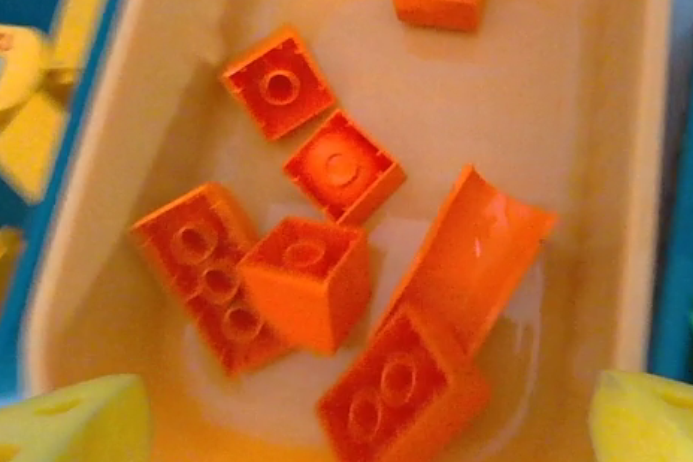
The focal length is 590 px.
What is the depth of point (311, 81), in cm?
21.9
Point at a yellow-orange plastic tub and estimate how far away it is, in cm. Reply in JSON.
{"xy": [135, 121], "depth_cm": 19.5}
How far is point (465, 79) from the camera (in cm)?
22.5
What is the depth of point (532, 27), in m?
0.225
